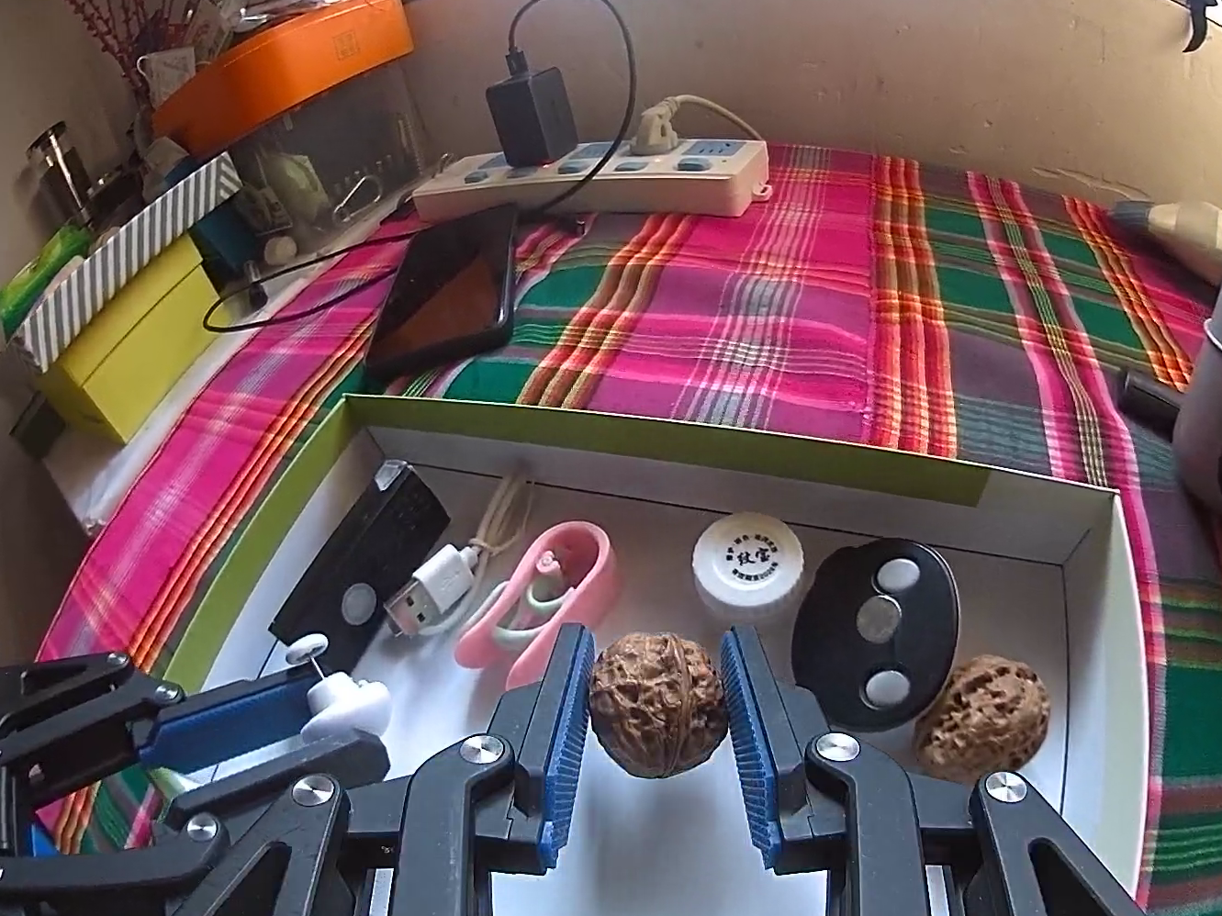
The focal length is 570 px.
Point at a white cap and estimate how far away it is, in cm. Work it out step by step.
Pixel: (748, 564)
Opposite edges: (691, 567), (803, 567)
Apparent span = 803 - 691 = 112 px
Physical span ~ 2.7 cm
Depth = focal length * physical span / apparent span = 570 * 2.7 / 112 = 13.7 cm
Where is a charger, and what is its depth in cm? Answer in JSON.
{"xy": [592, 173], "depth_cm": 29.4}
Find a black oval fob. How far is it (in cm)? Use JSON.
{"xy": [877, 619], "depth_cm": 11.5}
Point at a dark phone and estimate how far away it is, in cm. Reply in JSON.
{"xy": [450, 288], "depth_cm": 26.3}
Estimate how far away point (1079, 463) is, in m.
0.155
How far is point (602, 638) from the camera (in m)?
0.145
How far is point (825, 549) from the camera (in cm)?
14.9
